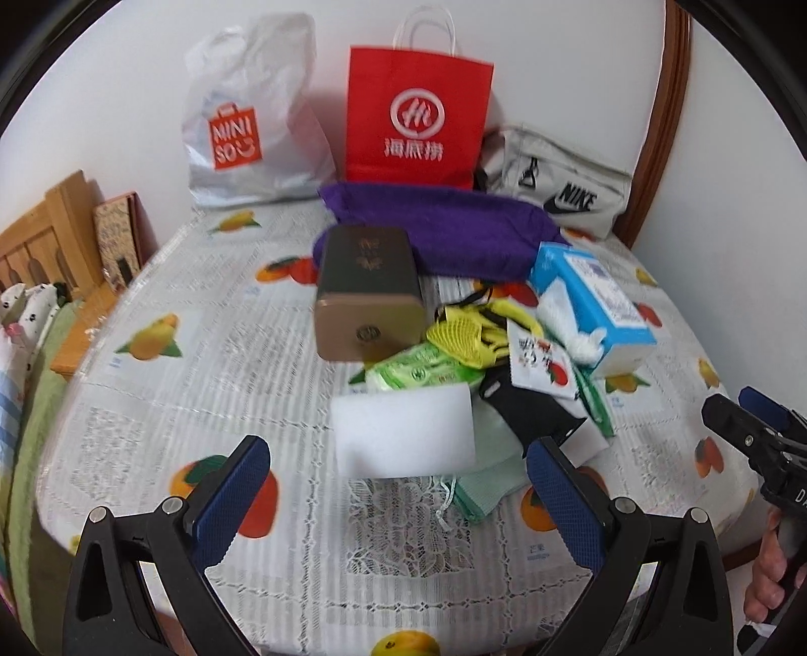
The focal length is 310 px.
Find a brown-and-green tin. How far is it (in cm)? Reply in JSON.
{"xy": [371, 293], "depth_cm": 21.6}
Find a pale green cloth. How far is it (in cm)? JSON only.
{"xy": [492, 475], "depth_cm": 18.9}
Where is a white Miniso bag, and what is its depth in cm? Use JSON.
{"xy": [252, 116], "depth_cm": 30.2}
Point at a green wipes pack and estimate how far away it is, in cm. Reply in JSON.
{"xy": [419, 374], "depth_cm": 21.3}
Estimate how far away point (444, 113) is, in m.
0.386
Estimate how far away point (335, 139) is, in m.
0.494
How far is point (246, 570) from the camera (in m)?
0.137
